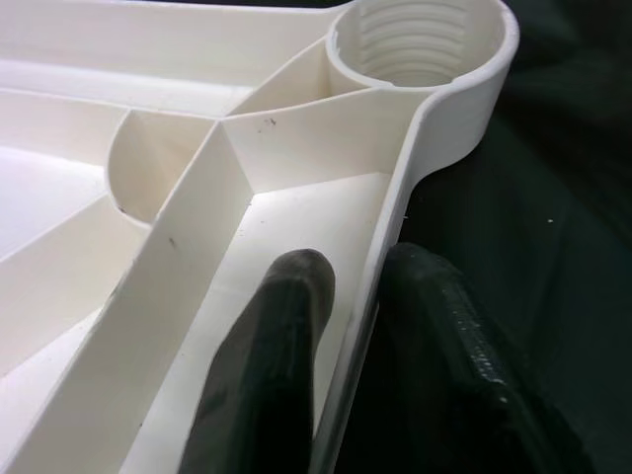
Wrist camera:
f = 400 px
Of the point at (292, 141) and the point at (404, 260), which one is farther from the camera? The point at (292, 141)
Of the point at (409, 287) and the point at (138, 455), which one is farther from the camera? The point at (138, 455)
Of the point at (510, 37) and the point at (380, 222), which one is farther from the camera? The point at (510, 37)
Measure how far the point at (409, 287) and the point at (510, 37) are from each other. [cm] 9.3cm
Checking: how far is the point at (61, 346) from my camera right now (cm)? 13.4cm
